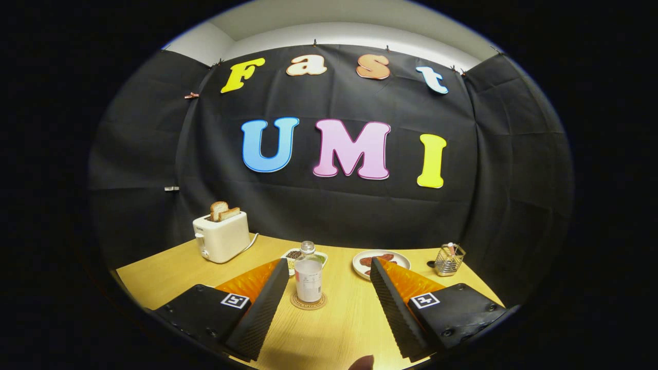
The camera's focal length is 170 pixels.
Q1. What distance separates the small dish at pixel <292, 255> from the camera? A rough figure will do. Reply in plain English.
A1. Depth: 50 cm.

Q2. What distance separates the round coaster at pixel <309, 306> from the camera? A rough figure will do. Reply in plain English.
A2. Depth: 28 cm.

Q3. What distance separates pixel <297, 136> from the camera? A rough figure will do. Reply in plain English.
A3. Depth: 72 cm.

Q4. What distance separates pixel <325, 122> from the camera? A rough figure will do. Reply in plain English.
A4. Depth: 70 cm.

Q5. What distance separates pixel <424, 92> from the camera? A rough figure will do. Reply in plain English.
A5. Depth: 65 cm.

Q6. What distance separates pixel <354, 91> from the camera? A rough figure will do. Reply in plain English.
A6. Depth: 68 cm.

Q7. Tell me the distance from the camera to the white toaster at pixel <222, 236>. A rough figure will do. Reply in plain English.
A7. Depth: 43 cm.

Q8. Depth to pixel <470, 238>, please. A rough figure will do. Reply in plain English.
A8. It's about 64 cm away.

